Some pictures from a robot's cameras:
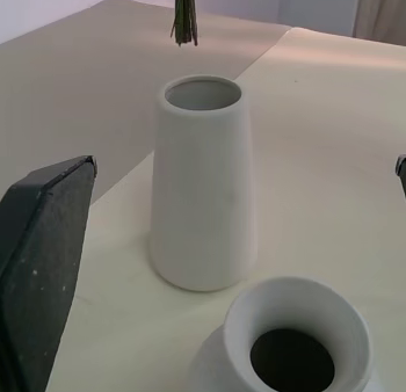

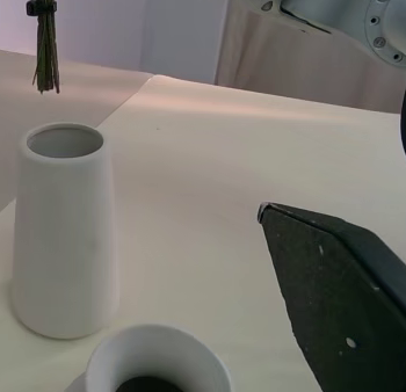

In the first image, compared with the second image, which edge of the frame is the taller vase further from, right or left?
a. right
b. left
b.
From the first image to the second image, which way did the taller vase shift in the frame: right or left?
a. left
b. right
a.
